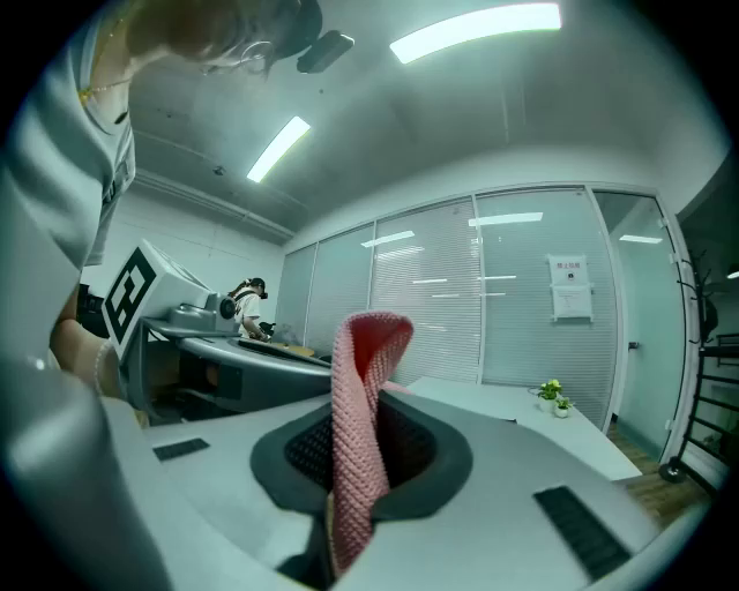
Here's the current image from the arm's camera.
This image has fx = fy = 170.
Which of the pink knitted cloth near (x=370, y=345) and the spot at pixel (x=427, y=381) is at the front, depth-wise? the pink knitted cloth near (x=370, y=345)
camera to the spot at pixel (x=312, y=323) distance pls around 2.21 m
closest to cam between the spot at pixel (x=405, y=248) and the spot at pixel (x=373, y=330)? the spot at pixel (x=373, y=330)
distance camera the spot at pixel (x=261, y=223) around 2.33 m
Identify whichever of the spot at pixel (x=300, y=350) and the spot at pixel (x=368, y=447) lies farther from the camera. the spot at pixel (x=300, y=350)
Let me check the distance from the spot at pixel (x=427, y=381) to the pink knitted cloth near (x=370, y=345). around 1.25 m
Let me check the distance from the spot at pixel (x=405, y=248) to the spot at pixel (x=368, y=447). around 1.66 m
